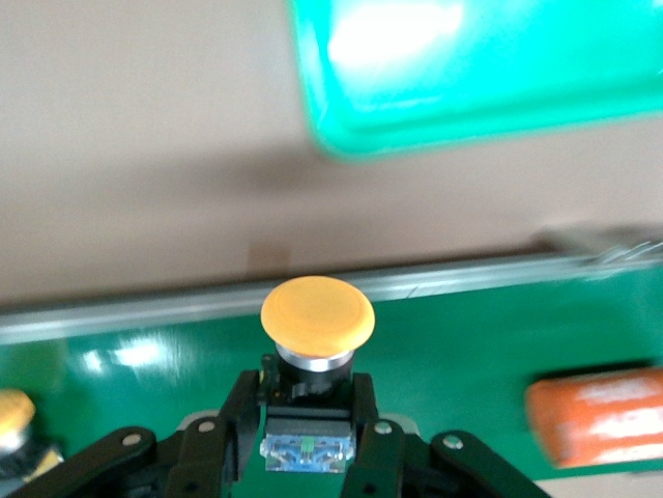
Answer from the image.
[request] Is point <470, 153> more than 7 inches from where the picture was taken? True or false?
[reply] true
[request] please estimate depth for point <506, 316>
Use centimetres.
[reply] 23.3 centimetres
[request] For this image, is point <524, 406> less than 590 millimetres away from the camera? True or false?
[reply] true
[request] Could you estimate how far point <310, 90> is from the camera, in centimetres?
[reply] 22.5 centimetres
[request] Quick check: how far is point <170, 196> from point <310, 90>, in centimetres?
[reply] 11.8 centimetres
